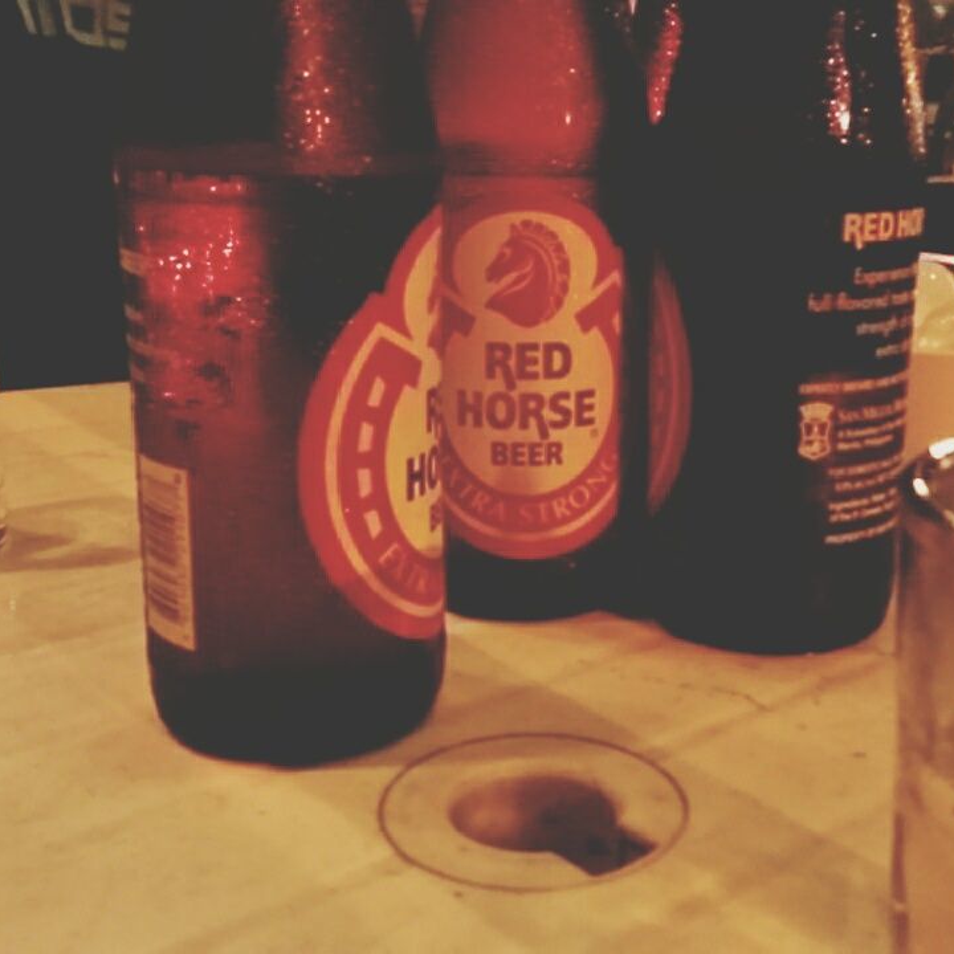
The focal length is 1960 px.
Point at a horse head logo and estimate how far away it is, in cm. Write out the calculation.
Pixel: (529, 276)
Edges: (522, 326), (537, 223)
Span in the image = sqrt((537 - 522)^2 + (326 - 223)^2) = 104 px
True span: about 2.5 cm
Depth = focal length * true span / span in the image = 1960 * 2.5 / 104 = 47.1 cm
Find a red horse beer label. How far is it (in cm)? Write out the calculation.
Pixel: (383, 452)
Edges: (376, 626), (416, 228)
Span in the image = sqrt((416 - 376)^2 + (626 - 228)^2) = 400 px
True span: about 8.3 cm
Depth = focal length * true span / span in the image = 1960 * 8.3 / 400 = 40.7 cm
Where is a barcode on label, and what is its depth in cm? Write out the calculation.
Pixel: (167, 553)
Edges: (159, 464), (175, 645)
Span in the image = sqrt((175 - 159)^2 + (645 - 464)^2) = 182 px
True span: about 3.8 cm
Depth = focal length * true span / span in the image = 1960 * 3.8 / 182 = 40.9 cm
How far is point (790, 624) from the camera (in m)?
0.460
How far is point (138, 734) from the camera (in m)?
0.417
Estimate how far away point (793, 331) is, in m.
0.445
